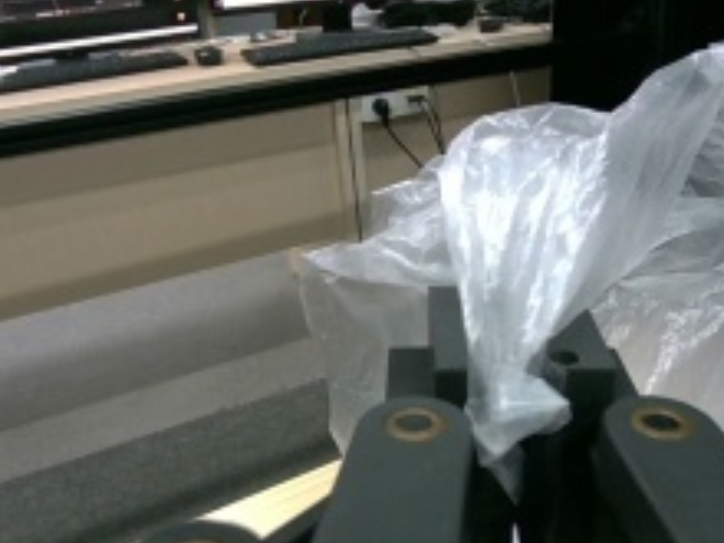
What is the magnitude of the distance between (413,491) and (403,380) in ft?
0.087

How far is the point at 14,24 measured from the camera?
1.670 m

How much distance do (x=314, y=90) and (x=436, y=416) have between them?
110.4 cm

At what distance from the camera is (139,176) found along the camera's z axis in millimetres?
1528

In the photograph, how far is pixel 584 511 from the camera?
0.265 ft

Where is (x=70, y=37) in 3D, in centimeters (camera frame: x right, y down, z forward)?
(-67.1, -54.4, 172.2)

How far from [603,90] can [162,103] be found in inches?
32.88

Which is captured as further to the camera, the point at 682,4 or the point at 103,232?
the point at 103,232

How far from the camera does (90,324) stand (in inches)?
86.62

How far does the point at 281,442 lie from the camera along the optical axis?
1.614 m

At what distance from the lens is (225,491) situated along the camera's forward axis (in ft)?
4.880

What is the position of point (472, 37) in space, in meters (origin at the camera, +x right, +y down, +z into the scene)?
(0.273, -0.573, 1.722)

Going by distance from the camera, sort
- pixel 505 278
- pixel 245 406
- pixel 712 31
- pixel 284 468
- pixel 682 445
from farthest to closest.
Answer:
pixel 245 406, pixel 284 468, pixel 712 31, pixel 505 278, pixel 682 445

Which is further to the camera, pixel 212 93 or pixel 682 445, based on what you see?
pixel 212 93

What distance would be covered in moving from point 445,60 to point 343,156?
19.37 inches

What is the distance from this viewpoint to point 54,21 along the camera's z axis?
1.695 meters

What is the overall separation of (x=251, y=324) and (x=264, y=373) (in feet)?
0.879

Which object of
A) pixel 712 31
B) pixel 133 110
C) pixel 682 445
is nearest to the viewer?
pixel 682 445

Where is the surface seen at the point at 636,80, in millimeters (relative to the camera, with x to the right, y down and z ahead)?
(543, -377, 1356)

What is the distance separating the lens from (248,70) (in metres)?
1.538

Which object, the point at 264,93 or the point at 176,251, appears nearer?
the point at 264,93

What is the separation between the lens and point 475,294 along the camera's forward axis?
9.6 centimetres

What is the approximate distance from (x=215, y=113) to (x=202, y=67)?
0.591 metres
